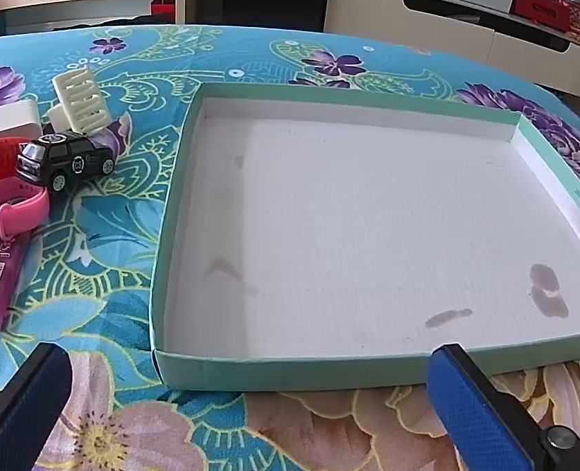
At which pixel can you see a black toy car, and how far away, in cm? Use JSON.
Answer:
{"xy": [66, 158], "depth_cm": 23.2}

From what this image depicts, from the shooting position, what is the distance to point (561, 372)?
0.627 ft

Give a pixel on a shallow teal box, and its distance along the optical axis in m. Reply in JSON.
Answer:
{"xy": [384, 362], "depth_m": 0.163}

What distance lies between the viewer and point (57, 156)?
8.94 inches

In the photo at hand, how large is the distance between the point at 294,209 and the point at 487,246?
0.128m

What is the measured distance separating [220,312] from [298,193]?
0.333ft

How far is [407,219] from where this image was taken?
263mm

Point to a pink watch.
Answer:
(10, 203)

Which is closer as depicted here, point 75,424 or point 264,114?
point 75,424

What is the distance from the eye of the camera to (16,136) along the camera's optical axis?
263 millimetres

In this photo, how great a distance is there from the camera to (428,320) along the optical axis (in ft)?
0.691

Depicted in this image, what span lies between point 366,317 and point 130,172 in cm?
18.1

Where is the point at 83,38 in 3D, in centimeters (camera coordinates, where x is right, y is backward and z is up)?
(-23.9, -42.0, 23.4)

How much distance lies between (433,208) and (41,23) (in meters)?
1.845

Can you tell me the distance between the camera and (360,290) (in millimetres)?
220

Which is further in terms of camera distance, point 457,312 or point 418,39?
point 418,39

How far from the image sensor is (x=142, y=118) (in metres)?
0.324

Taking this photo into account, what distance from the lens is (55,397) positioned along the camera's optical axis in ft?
0.292

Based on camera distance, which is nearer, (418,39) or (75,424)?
(75,424)

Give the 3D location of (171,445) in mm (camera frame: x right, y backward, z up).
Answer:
(-46, -152, -85)
